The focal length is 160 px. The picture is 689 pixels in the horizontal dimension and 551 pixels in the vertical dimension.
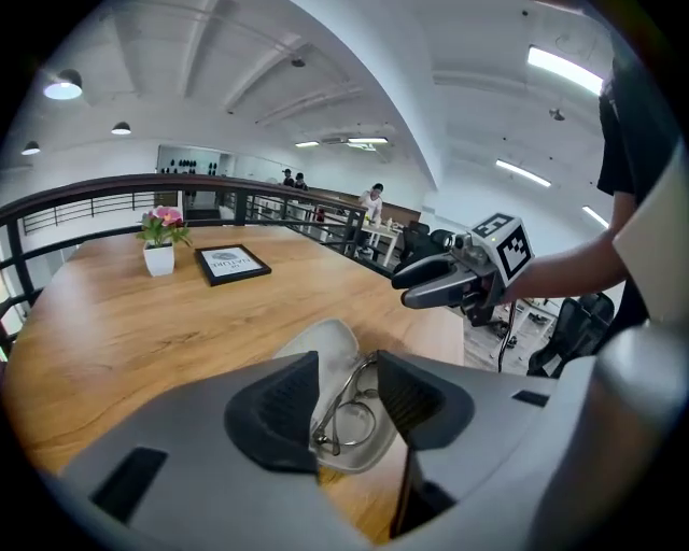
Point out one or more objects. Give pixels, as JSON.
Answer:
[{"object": "glasses", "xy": [351, 414]}]

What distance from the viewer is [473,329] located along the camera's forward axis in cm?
189.1

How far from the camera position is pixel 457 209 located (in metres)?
3.722

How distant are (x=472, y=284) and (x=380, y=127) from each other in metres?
4.789

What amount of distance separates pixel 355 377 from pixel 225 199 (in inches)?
239.20

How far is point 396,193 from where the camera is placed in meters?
4.579

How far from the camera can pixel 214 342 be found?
0.185 m

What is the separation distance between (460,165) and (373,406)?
211.31 inches

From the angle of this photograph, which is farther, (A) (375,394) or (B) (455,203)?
(B) (455,203)

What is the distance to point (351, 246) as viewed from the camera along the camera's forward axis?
187.7cm

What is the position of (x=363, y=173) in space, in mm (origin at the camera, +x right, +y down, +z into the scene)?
(583, -3298, 4896)

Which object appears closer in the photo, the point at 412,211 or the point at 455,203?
the point at 455,203

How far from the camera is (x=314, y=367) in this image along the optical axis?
0.290 feet

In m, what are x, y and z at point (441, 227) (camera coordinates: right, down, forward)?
(2.698, -1.275, 4.095)

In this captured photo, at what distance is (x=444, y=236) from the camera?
1191 mm

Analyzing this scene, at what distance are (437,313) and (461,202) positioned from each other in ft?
15.361

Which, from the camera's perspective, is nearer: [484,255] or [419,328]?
[484,255]

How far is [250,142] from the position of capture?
4.046 metres
